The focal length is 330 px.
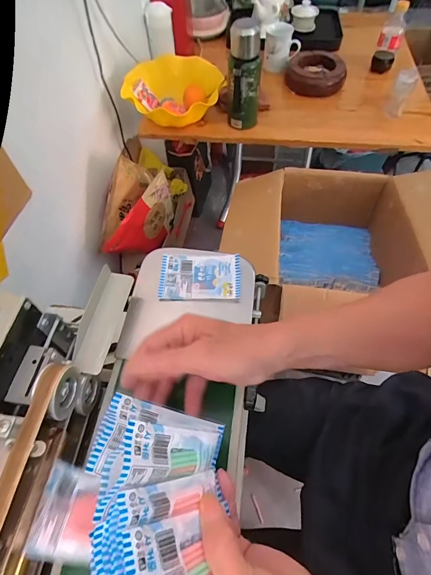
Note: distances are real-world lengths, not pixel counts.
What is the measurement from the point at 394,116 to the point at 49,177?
0.883 metres

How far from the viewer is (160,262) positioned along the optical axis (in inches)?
17.83

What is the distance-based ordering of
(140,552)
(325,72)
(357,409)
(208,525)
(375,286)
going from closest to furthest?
(140,552) < (208,525) < (357,409) < (375,286) < (325,72)

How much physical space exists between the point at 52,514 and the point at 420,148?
1053mm

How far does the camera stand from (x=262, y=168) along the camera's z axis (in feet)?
5.463

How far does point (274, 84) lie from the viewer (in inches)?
39.72

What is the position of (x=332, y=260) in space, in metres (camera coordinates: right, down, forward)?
(0.297, -0.067, 0.846)

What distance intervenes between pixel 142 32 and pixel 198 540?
103.1cm

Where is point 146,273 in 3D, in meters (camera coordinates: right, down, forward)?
(-0.093, -0.019, 0.454)

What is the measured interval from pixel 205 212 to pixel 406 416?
1.151 metres

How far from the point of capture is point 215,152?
63.76 inches

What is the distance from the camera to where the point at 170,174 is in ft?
3.956

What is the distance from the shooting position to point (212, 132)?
868mm

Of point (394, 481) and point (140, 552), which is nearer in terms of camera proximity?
point (140, 552)

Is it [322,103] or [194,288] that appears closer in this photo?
[194,288]

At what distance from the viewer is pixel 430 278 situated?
1.087ft

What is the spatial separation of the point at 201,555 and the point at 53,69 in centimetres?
85.1

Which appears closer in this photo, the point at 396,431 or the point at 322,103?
the point at 396,431

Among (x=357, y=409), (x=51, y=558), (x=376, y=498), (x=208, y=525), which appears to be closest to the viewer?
(x=208, y=525)

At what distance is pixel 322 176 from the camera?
0.831m

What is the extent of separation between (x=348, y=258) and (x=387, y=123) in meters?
0.360

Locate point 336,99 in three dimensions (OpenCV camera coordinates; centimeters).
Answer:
(35.1, -54.5, 96.7)

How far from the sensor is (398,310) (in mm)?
314
